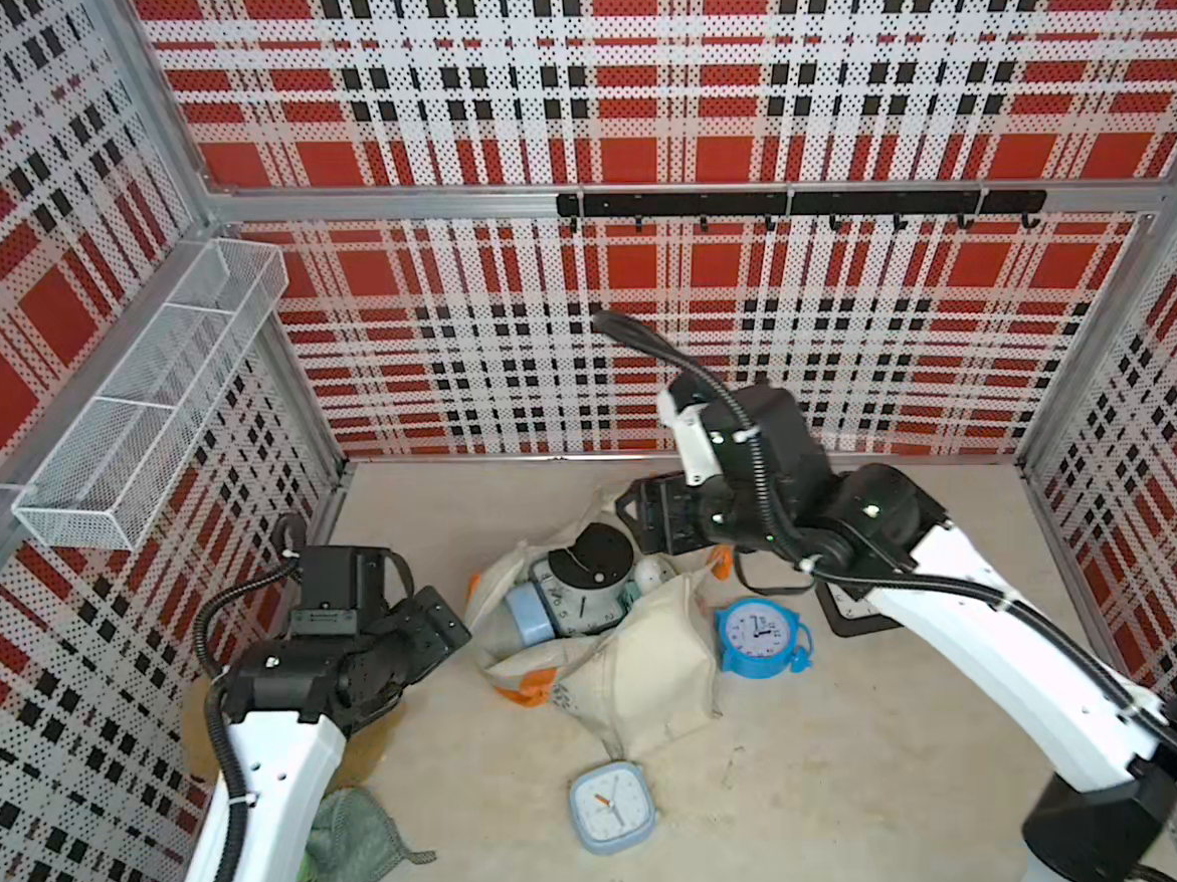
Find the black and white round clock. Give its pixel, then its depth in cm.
(594, 563), 92.3 cm
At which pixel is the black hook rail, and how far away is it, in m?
(833, 204), 0.886 m
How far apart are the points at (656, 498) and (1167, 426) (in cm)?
75.4
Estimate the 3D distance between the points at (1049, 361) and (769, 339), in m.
0.432
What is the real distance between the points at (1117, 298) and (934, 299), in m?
0.236
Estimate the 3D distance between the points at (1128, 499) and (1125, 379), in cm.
17.0
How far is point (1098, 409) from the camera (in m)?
1.096
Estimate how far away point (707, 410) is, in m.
0.535
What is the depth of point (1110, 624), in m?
1.073
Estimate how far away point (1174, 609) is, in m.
0.941
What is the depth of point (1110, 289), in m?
1.016
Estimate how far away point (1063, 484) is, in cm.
119.4
